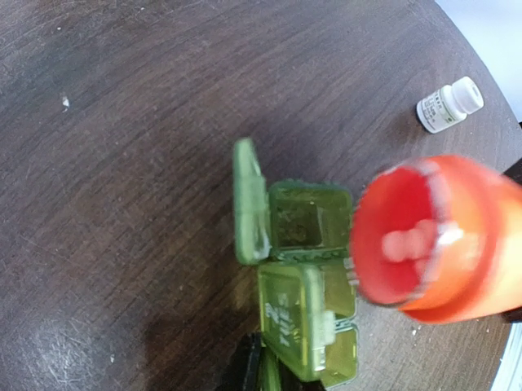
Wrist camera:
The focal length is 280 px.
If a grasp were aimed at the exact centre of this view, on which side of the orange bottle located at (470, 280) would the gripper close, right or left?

left

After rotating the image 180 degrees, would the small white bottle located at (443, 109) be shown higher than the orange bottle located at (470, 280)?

no

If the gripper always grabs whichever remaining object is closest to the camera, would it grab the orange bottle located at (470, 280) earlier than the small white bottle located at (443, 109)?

yes

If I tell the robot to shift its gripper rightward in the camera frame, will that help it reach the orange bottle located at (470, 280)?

yes

